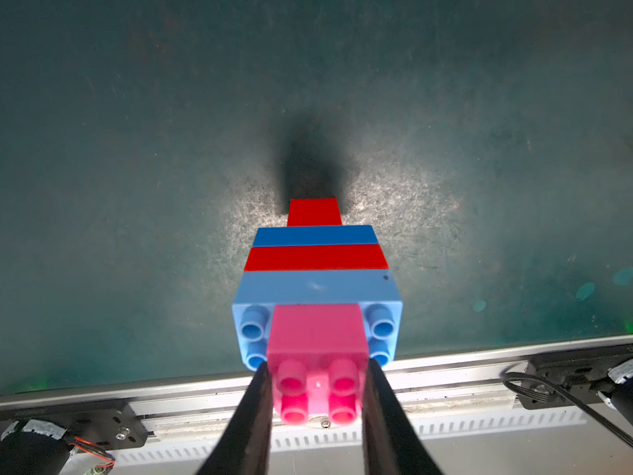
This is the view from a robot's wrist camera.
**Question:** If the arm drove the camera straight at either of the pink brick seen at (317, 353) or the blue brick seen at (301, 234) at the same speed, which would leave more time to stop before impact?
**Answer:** the blue brick

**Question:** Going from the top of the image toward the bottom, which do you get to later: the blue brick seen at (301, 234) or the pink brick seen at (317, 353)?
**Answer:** the pink brick

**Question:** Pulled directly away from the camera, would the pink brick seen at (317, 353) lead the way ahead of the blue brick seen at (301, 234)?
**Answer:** no

